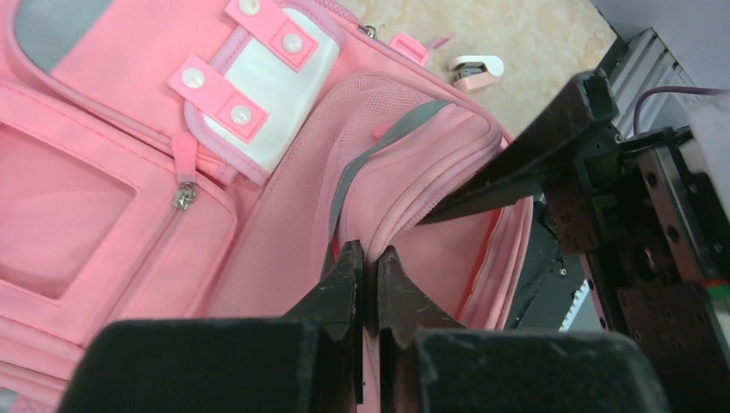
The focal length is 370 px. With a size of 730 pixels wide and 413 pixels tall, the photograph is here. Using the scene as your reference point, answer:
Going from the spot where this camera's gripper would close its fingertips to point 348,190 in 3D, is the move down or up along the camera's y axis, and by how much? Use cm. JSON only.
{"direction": "up", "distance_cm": 2.6}

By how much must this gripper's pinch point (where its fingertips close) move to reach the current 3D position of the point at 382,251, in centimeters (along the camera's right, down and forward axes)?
(0.4, -0.4, -2.1)

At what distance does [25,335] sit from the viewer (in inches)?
8.04

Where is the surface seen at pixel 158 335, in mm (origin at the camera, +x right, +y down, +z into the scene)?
(-19, 12, 34)

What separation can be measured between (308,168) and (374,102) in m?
0.062

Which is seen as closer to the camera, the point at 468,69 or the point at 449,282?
the point at 449,282

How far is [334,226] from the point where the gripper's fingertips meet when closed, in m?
0.021

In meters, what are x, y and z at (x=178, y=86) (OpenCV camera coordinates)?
(-0.122, -0.076, 0.233)

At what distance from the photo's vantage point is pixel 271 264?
8.95 inches

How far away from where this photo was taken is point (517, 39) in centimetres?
49.8

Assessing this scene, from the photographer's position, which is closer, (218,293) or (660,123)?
(218,293)

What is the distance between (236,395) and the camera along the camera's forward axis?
0.030m

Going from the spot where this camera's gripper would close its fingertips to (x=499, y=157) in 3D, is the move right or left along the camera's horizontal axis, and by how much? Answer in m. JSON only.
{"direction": "right", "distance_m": 0.061}

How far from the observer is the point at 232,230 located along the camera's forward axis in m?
0.234

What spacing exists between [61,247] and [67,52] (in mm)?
119

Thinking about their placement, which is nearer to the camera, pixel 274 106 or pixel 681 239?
pixel 681 239

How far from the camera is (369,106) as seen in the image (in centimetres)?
24.6

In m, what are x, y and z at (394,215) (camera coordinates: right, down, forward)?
(0.008, 0.003, 0.134)

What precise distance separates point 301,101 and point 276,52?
37 mm

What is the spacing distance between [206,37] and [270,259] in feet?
0.498

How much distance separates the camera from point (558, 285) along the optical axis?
45.8 centimetres

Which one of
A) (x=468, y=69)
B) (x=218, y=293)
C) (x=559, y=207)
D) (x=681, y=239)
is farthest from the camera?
(x=468, y=69)

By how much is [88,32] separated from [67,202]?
107mm

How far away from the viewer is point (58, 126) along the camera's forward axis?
0.705 ft

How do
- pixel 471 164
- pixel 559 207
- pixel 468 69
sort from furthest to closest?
pixel 468 69 > pixel 559 207 > pixel 471 164

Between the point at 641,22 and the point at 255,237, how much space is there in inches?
27.82

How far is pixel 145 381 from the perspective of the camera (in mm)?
31
